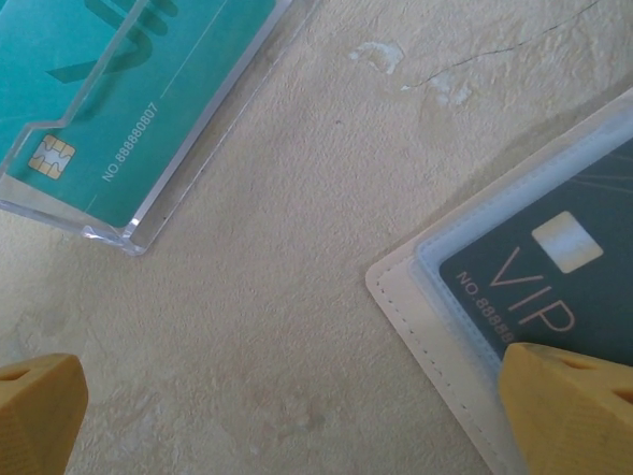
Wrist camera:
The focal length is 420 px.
If the gripper's shell got scuffed by the black VIP credit card at pixel (536,272), which side, left or right in the camera's view, would the scuff most likely be on? Answer: Right.
From the camera's view, which way, right or left, would the black VIP credit card at pixel (536,272) need to slide to meet the gripper? Answer: Left.
